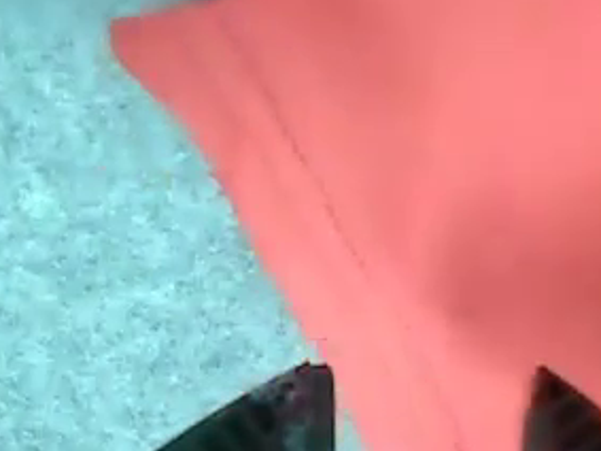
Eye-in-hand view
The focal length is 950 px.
Prompt: Any idea how far the point at (x=470, y=290) is from the point at (x=258, y=118)?
(1) 4.5 cm
(2) 2.5 cm
Response: (1) 4.5 cm

Prompt: what's the real distance the point at (x=192, y=411) to the point at (x=60, y=166)
(1) 10.6 cm
(2) 5.9 cm
(3) 19.3 cm
Response: (2) 5.9 cm

Prompt: Camera-to-point at (x=192, y=411) range?
(1) 19.4 cm
(2) 67.3 cm
(3) 29.3 cm
(4) 44.5 cm
Response: (1) 19.4 cm

Prompt: What's the distance from my viewpoint to the point at (x=258, y=118)?
(1) 3.1 cm
(2) 14.8 cm
(3) 6.8 cm
Response: (2) 14.8 cm

Prompt: What is the distance between the camera and the point at (x=321, y=222)?
(1) 15.7 cm
(2) 5.3 cm
(3) 9.1 cm
(4) 27.2 cm
Response: (1) 15.7 cm

Prompt: what is distance of the point at (x=60, y=166) to the camera
(1) 16.3 cm
(2) 9.0 cm
Response: (1) 16.3 cm

